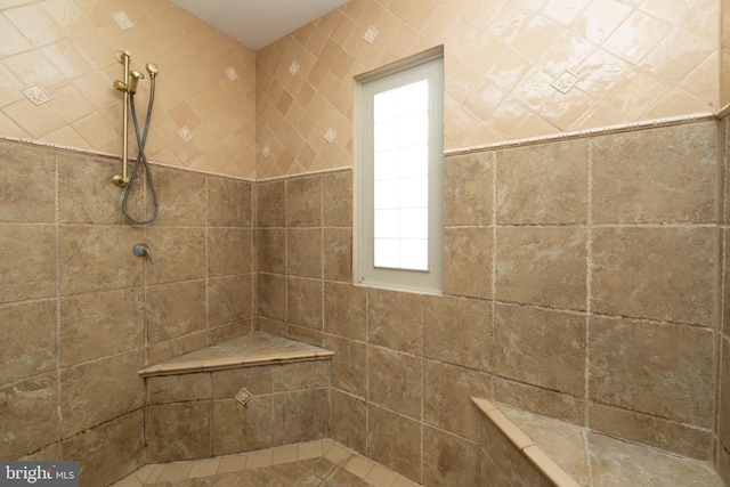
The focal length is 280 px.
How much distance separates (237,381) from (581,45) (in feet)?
7.10

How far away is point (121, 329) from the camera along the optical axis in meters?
1.41

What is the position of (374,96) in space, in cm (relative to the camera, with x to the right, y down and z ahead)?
(5, -82, 158)

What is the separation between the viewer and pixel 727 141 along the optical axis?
834 mm

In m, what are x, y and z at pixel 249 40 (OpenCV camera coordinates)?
(-0.78, -1.36, 1.91)

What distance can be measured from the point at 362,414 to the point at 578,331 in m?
1.13

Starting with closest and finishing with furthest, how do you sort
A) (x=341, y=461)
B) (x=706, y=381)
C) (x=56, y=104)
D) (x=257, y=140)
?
(x=706, y=381)
(x=56, y=104)
(x=341, y=461)
(x=257, y=140)

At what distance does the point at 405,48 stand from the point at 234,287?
68.3 inches

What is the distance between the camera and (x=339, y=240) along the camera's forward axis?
5.42ft

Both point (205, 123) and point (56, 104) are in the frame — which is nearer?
point (56, 104)

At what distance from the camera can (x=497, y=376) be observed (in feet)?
3.94

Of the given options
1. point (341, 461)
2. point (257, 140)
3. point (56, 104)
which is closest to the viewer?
point (56, 104)

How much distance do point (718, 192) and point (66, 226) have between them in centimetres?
242

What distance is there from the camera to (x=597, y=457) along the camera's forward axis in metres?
0.91

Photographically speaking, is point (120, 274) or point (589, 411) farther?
point (120, 274)

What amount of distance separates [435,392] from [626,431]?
680 mm

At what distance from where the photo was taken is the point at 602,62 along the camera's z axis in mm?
1009

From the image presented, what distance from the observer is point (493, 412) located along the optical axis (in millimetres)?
1142

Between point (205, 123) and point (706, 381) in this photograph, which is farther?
point (205, 123)

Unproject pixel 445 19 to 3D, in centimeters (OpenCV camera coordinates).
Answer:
(37, -102, 129)

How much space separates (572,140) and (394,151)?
2.57 ft

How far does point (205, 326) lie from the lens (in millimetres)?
1761

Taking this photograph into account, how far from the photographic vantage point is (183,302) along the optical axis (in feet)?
5.42
